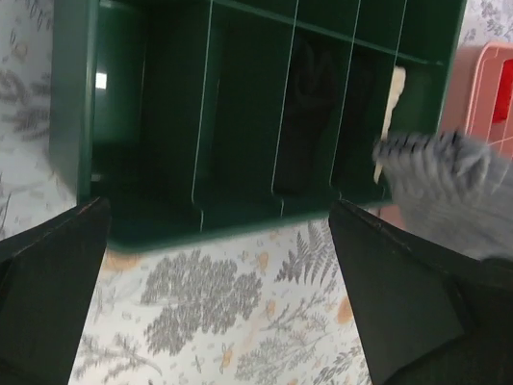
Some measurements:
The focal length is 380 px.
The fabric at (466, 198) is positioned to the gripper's right.
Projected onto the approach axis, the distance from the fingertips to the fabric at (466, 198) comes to 2.7 centimeters.
